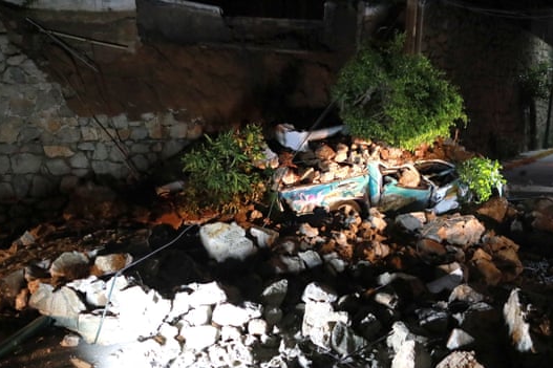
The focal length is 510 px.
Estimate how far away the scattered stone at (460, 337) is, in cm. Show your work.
Opposite edges: (447, 340), (474, 340)
Real size ≈ 22.7 cm
Apparent size = 474 − 447 = 27 px
Distance from the camera = focal length × real size / apparent size = 510 × 22.7 / 27 = 428.8 cm
